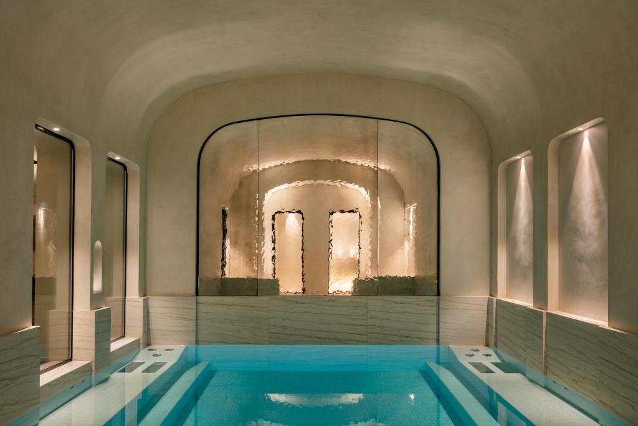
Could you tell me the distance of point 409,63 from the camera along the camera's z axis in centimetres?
933

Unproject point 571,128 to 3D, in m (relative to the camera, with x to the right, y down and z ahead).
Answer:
(2.87, -0.96, 6.88)

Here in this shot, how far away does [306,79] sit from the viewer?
10.4m

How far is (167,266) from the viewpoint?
406 inches

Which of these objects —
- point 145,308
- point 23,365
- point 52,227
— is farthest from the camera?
point 145,308

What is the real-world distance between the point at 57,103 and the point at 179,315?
460 cm

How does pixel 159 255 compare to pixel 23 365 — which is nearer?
pixel 23 365

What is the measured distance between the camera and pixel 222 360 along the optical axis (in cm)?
906

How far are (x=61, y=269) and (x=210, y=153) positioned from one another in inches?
144

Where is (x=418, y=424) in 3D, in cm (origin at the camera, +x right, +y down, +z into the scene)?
(94, 199, 570)

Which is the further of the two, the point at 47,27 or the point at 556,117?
the point at 556,117

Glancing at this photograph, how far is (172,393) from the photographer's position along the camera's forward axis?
6.79 m

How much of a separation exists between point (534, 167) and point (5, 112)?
641cm

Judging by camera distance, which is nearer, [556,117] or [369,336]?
[556,117]

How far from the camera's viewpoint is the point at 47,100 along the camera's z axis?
6410 mm

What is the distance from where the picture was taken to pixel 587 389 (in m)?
6.38

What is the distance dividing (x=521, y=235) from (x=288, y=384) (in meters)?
4.24

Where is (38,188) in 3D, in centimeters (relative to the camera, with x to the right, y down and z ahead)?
(-318, -28, 686)

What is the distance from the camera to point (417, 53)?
29.0ft

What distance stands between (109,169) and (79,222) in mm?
1538

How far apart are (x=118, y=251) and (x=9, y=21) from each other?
491 cm

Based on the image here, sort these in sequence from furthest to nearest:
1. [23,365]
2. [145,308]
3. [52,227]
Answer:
1. [145,308]
2. [52,227]
3. [23,365]

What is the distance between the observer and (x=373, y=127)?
10.5 m
